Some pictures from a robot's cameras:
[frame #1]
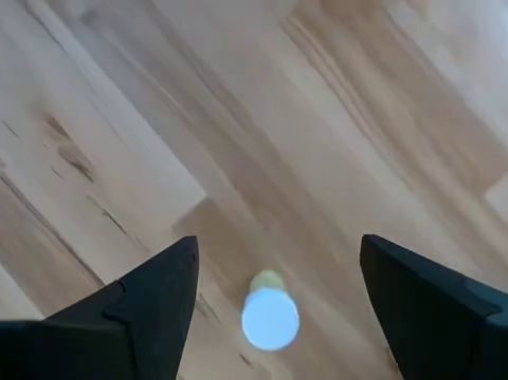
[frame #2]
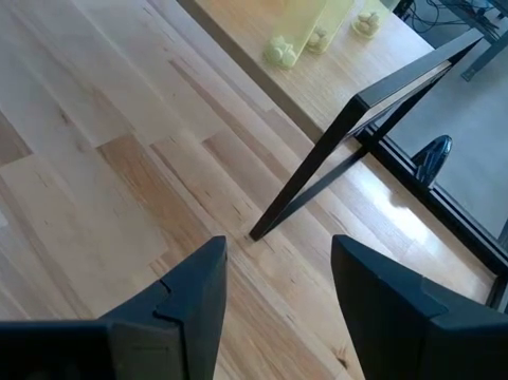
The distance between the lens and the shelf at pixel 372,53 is 27 cm.
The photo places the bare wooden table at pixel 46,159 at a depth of 29 cm.
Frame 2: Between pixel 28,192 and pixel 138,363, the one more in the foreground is pixel 138,363.
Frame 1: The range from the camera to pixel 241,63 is 22 cm.
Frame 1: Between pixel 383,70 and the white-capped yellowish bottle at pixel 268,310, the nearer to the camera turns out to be the white-capped yellowish bottle at pixel 268,310.
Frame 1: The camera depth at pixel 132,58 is 22 cm.
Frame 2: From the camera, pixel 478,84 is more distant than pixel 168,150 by 209 cm.
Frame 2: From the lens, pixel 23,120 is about 30 cm away.
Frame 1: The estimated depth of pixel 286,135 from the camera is 22 cm.
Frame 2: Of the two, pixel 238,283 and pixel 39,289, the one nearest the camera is pixel 39,289.
